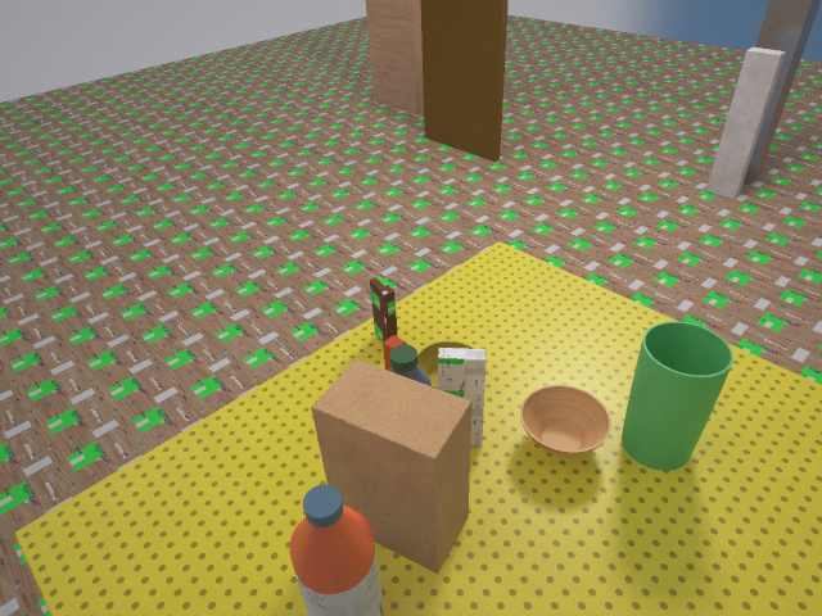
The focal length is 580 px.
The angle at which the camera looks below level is 37°.
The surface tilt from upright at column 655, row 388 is 1°.
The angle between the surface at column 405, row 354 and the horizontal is 1°.
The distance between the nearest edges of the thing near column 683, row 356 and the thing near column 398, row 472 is 21.1cm.
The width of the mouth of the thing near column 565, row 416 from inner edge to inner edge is 10.0cm.
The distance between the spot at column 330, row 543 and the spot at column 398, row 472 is 9.3cm.
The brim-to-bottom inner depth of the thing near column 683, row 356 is 14.9cm.
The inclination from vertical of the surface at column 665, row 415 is 1°.
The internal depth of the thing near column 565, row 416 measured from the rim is 4.3cm.
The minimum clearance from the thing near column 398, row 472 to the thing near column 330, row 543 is 4.2cm.
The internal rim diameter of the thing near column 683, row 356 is 8.4cm.
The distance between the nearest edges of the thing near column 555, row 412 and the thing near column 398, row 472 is 10.6cm.
